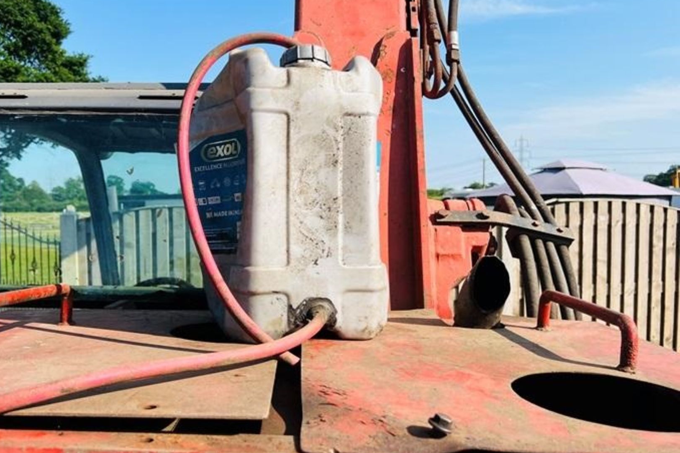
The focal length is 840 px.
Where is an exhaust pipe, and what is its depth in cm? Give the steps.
Pixel: (482, 295)
Edge pixels: (468, 328), (499, 258)
Span in pixels = sqrt((499 - 468)^2 + (328 - 258)^2) = 77 px
Real span: about 11.6 cm
Depth = focal length * real span / span in pixels = 840 * 11.6 / 77 = 126.5 cm
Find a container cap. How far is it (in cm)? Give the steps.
Pixel: (306, 55)
Edge pixels: (280, 56), (329, 55)
Span in pixels = sqrt((329 - 280)^2 + (56 - 55)^2) = 49 px
Real span: about 6.8 cm
Depth = focal length * real span / span in pixels = 840 * 6.8 / 49 = 116.6 cm
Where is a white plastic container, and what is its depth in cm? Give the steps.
Pixel: (292, 188)
Edge pixels: (263, 50), (338, 335)
Span in pixels = sqrt((338 - 263)^2 + (335 - 50)^2) = 295 px
Real span: about 41.1 cm
Depth = focal length * real span / span in pixels = 840 * 41.1 / 295 = 117.0 cm
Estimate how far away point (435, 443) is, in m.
0.873
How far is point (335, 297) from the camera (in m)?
1.179
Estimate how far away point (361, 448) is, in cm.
87.5
